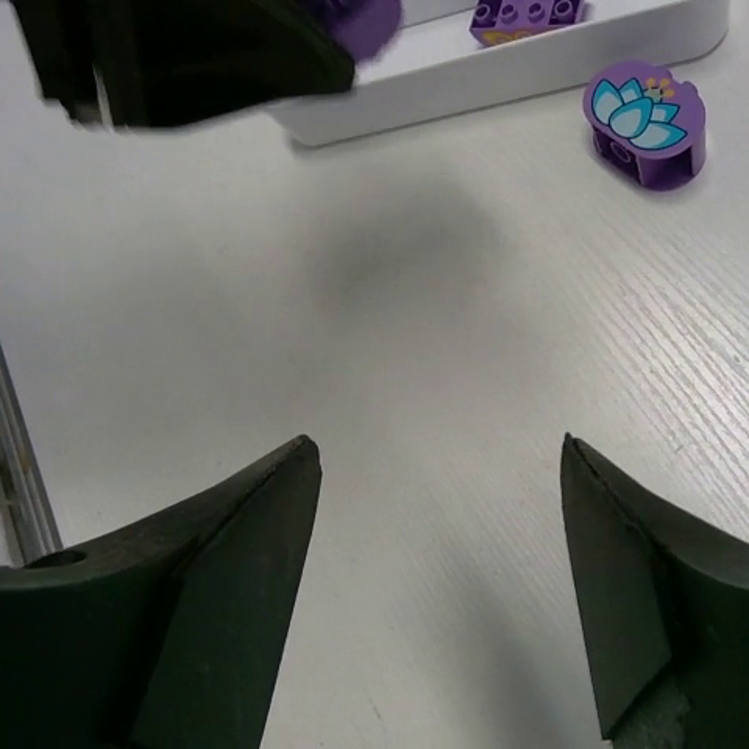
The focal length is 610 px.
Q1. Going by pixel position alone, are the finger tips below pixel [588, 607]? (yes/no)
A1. No.

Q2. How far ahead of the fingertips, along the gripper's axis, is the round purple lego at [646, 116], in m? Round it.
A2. About 0.20 metres.

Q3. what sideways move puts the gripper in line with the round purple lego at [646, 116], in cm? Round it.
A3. Right: 9 centimetres.

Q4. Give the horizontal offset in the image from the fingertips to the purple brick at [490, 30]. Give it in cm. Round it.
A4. Right: 2 centimetres.

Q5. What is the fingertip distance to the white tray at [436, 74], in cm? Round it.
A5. About 26 centimetres.

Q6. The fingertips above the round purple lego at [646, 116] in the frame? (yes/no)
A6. No.

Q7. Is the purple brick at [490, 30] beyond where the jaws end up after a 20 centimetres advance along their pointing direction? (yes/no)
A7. Yes.

